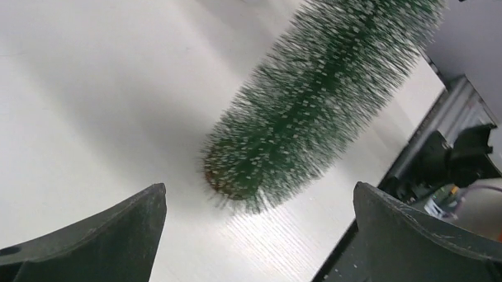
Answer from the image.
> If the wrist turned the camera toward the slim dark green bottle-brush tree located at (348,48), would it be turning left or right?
right
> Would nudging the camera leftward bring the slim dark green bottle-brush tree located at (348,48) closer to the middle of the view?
no
